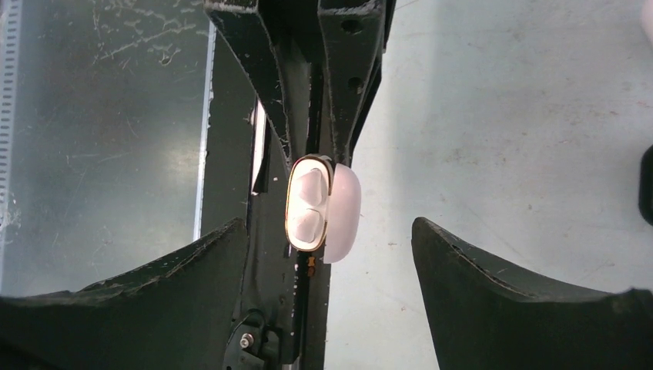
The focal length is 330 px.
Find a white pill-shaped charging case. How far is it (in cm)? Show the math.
Position in the image: (323, 200)
Endpoints: (319, 247), (328, 157)
Apparent size = √((328 − 319)² + (247 − 157)²) = 90 px
Actual size ≈ 4.8 cm
Depth = focal length × actual size ÷ apparent size = 330 × 4.8 ÷ 90 = 17.6 cm
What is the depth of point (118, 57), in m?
0.415
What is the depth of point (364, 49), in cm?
12.5
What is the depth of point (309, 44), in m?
0.168
